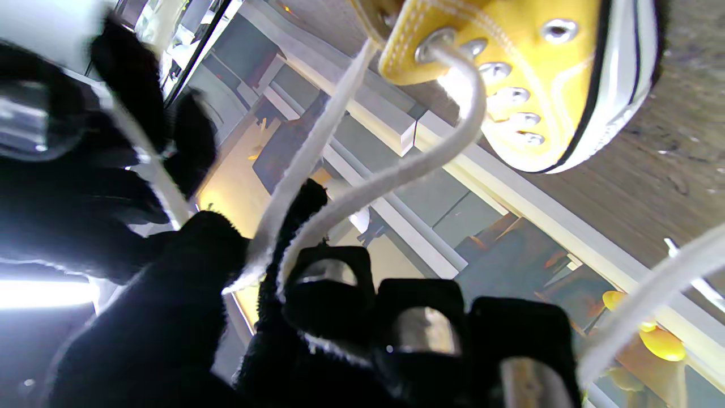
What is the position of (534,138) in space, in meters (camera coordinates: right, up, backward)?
(0.079, 0.035, -0.133)

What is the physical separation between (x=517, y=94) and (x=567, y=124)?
0.026 meters

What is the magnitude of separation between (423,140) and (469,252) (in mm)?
195

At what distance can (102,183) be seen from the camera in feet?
0.407

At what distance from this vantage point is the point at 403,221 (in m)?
0.488

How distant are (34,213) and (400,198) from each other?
0.442m

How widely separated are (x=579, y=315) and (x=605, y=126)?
316 millimetres

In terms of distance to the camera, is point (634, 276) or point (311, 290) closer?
point (311, 290)

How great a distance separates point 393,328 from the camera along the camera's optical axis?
0.062 metres

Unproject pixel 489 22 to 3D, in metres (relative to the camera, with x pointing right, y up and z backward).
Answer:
(0.039, 0.055, -0.086)

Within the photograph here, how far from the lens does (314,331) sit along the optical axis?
7.1 cm

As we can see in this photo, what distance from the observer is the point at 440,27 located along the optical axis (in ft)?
0.293

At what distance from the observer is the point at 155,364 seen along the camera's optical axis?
0.174 feet

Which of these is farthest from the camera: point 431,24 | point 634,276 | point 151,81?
point 634,276

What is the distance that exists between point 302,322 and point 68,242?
0.101 m

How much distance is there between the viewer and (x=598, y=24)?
0.273ft

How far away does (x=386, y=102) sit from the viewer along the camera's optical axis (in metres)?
0.563

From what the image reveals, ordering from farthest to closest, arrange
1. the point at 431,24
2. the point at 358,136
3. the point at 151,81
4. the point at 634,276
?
the point at 358,136 > the point at 634,276 > the point at 151,81 > the point at 431,24

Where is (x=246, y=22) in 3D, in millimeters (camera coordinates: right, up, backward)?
(-306, 575, -896)

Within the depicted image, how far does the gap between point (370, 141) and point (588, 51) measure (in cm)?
47.9

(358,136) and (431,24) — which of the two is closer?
(431,24)

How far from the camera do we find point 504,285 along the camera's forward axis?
395 millimetres
